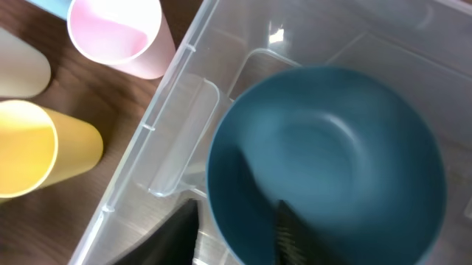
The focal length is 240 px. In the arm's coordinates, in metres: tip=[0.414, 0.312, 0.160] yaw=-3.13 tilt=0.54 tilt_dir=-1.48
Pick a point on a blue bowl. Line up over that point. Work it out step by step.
Blue bowl: pixel (323, 146)
Where the gripper would land: (239, 187)
Offset right in the image ≈ 0.076 m
Offset up in the image ≈ 0.036 m
Image right, in the arm's axes = (cos(yaw), sin(yaw)) = (cos(-3.13), sin(-3.13)) = (-1.000, -0.012)
Image up, in the arm's axes = (-sin(yaw), cos(yaw)) = (0.012, -1.000)
Move = offset right × image right + offset up × image up = 0.076 × (-1.000, -0.012) + 0.036 × (0.012, -1.000) = (-0.076, -0.037) m
Target = tip + move = (0.414, 0.312) + (-0.076, -0.037) = (0.338, 0.275) m
Length of the move = √((-0.076)² + (-0.037)²) = 0.085 m
Lined up before moving (within 0.02 m)? 0.085 ≥ 0.02, so no
